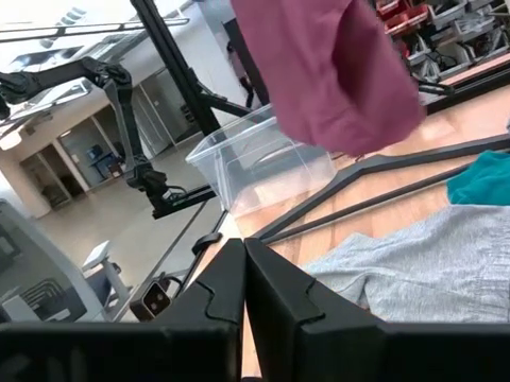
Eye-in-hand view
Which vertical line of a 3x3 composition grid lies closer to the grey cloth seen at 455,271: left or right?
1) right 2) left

1

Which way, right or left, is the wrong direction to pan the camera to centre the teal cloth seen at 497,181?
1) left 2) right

1

